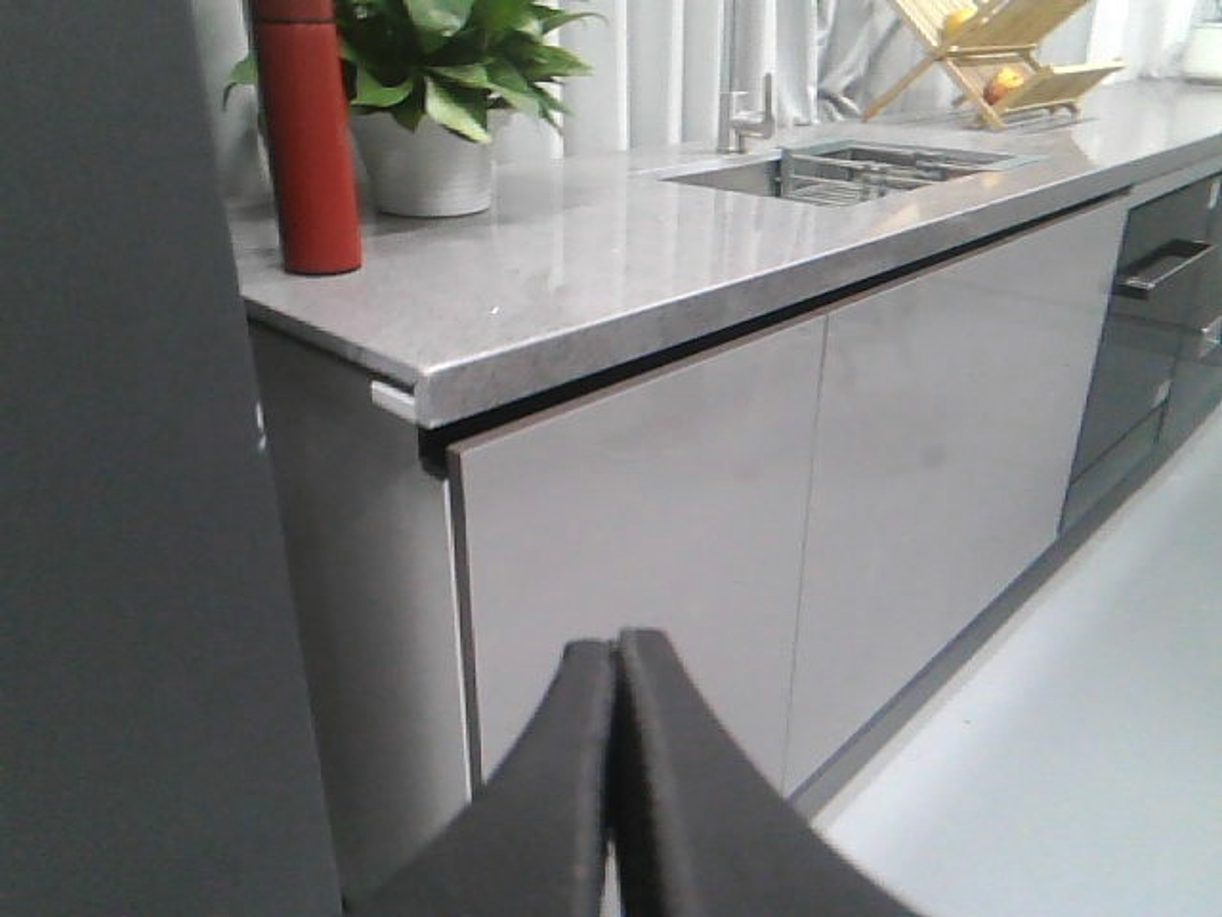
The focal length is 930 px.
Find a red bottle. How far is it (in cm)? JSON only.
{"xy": [308, 132], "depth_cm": 80.0}
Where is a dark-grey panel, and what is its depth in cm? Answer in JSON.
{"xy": [113, 478], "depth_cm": 45.8}
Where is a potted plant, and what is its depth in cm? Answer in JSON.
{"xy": [430, 75], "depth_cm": 96.5}
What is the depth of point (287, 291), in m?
0.831
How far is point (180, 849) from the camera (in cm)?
53.3
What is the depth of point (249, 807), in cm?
55.7
